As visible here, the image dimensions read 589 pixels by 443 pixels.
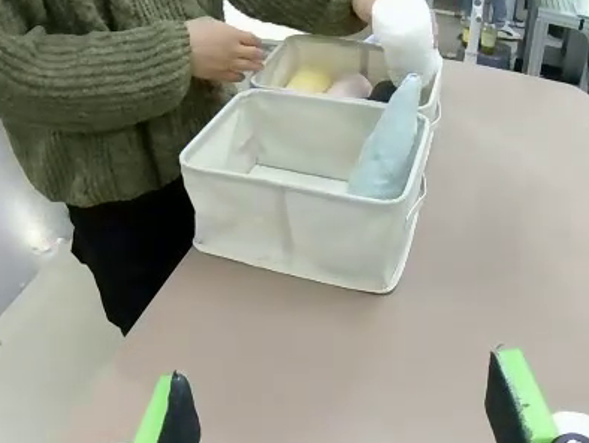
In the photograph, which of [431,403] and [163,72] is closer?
[431,403]

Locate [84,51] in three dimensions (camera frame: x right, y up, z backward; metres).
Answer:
(-0.231, 0.188, -0.549)

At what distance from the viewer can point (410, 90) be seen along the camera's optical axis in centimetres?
65.1

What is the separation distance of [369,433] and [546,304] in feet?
0.967

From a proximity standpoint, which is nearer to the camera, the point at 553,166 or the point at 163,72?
the point at 163,72

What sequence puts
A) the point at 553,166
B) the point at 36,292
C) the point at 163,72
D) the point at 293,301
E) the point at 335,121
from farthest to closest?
the point at 36,292
the point at 553,166
the point at 335,121
the point at 293,301
the point at 163,72

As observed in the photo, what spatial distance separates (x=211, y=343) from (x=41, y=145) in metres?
0.367

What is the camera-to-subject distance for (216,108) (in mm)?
865

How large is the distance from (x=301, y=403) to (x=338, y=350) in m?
0.080

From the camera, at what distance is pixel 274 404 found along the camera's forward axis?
546mm

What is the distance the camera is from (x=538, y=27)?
87.01 inches

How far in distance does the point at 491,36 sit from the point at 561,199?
2.158 meters

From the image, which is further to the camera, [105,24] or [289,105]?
[289,105]

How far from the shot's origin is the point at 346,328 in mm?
621

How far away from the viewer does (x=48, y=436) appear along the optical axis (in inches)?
54.39

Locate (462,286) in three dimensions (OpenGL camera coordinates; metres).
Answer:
(0.215, -0.083, -0.668)

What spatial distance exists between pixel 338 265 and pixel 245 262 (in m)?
0.127

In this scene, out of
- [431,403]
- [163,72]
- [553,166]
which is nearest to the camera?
[431,403]

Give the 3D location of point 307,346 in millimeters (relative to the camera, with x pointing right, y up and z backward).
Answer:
(15, -141, -602)

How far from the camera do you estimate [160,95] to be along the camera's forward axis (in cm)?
59.5

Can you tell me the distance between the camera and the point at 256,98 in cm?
79.3

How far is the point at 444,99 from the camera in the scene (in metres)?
1.038

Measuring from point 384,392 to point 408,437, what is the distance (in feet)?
0.195
